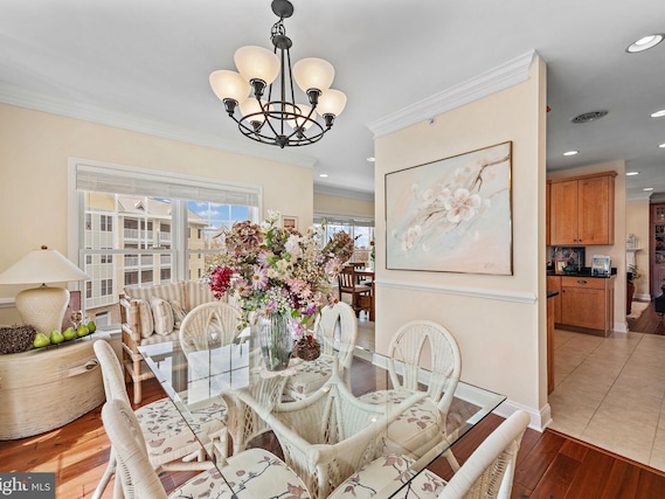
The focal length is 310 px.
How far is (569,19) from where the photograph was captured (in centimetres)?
173

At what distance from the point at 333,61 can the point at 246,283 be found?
171 centimetres

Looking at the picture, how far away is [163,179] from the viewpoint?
344cm

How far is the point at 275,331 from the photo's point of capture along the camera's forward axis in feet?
5.47

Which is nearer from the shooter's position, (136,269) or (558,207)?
(136,269)

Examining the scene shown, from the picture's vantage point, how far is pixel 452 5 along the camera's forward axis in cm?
166

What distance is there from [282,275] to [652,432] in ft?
9.10

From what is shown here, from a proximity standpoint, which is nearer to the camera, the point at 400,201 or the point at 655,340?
the point at 400,201

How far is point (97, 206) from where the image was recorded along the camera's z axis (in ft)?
10.5

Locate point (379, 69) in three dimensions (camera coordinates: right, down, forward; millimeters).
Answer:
(356, -1347, 2284)

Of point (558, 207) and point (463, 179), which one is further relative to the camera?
point (558, 207)

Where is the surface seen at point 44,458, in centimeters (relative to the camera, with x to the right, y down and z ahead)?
(-179, 131, 202)

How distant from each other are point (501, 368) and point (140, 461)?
2.38 m

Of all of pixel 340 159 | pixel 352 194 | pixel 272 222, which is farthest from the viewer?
pixel 352 194

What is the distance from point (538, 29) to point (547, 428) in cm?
268

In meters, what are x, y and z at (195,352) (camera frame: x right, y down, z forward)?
(-0.94, 0.71, 2.18)

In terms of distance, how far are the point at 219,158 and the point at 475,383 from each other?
12.0 feet

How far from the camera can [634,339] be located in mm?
4081

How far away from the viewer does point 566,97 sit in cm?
263

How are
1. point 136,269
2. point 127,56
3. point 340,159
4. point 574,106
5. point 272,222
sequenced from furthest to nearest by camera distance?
point 340,159, point 136,269, point 574,106, point 127,56, point 272,222

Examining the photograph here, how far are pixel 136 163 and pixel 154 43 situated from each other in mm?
1549

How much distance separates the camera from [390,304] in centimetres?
319

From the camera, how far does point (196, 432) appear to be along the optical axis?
1.33 m
